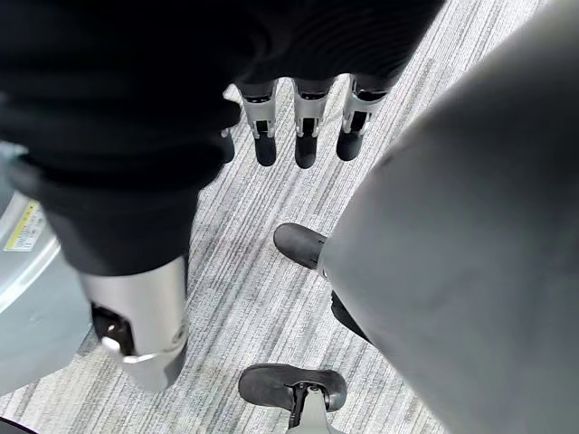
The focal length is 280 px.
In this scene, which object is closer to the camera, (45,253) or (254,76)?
(254,76)

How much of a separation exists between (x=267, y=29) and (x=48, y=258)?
0.390 meters

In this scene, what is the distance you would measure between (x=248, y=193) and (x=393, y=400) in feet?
1.434

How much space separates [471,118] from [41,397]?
2.409 ft

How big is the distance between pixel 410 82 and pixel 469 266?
57.2cm

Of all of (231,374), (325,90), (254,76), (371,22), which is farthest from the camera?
(231,374)

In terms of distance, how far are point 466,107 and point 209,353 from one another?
0.526 m

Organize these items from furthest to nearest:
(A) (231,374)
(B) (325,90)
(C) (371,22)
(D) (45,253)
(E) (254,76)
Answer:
1. (A) (231,374)
2. (D) (45,253)
3. (B) (325,90)
4. (E) (254,76)
5. (C) (371,22)

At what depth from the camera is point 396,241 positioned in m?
0.111

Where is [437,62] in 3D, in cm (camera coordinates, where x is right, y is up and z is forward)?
(30.7, 31.8, 54.1)

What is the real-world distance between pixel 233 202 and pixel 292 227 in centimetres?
12.4

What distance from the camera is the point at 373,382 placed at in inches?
19.12

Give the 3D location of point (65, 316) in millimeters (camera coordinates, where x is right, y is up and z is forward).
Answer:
(-306, -126, 419)

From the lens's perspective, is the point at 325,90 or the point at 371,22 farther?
the point at 325,90

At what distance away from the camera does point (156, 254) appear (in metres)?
0.061

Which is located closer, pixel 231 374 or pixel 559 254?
pixel 559 254

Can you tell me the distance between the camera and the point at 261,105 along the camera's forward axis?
5.64 inches

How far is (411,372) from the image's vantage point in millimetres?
120

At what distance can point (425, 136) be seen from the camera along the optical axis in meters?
0.099

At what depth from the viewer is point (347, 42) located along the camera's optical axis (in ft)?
0.225

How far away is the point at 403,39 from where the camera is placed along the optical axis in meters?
0.069

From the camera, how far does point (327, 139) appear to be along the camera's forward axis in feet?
1.745

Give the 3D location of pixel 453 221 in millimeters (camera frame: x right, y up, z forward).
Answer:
(57, 3, 92)
